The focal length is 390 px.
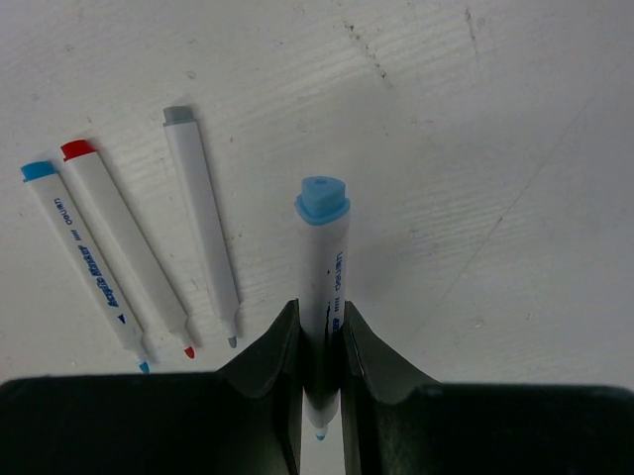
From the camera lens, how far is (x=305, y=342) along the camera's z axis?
120 mm

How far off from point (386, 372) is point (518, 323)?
12.9 centimetres

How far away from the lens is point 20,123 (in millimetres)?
167

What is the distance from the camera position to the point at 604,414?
0.105 feet

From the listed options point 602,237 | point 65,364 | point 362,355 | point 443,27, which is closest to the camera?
point 362,355

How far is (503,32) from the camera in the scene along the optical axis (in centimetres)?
14.2

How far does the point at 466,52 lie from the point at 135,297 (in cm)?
18.2

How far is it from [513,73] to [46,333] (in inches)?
9.95

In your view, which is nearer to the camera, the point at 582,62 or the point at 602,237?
the point at 582,62

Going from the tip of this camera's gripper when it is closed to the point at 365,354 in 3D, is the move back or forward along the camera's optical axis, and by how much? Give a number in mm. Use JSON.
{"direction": "back", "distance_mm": 59}

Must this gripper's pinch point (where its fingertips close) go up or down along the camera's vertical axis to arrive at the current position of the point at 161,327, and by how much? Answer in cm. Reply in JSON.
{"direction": "down", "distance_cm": 2.4}

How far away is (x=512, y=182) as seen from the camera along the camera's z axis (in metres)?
0.160

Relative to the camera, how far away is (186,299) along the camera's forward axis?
0.617 ft

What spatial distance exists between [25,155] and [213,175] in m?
0.086

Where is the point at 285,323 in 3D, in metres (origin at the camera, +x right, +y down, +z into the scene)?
(-0.011, 0.023, 0.113)

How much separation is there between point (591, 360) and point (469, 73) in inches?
5.77

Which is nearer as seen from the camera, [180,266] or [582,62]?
[582,62]

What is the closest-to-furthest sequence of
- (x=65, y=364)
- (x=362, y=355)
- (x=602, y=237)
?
(x=362, y=355) → (x=602, y=237) → (x=65, y=364)

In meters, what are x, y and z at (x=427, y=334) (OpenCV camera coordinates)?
(0.049, 0.044, 0.187)

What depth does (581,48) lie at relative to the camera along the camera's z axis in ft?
0.465

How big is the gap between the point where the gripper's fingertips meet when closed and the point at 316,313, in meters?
0.035

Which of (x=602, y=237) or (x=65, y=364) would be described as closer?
(x=602, y=237)

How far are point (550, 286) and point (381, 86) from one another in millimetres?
115

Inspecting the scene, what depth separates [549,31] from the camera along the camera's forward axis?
141mm

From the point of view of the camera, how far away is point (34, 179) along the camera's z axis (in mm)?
164

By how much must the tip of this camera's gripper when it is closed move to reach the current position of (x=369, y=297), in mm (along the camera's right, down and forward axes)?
(22, 7, 33)

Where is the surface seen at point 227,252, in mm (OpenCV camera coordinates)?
(-45, 4, 179)
